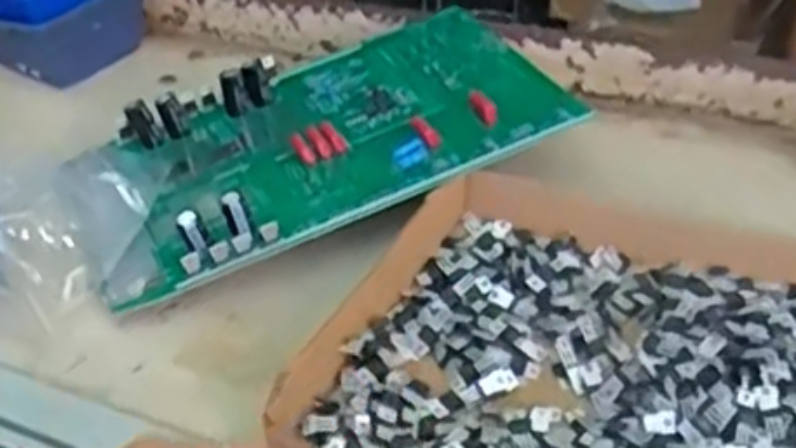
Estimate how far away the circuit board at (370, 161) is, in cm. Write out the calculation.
Endpoints: (99, 291), (574, 96)
True size ≈ 33.0 cm
Size in pixels = sqrt((574 - 99)^2 + (291 - 96)^2) = 513 px
Focal length ≈ 1090 px
Distance = focal length * true size / size in pixels = 1090 * 33.0 / 513 = 70.1 cm
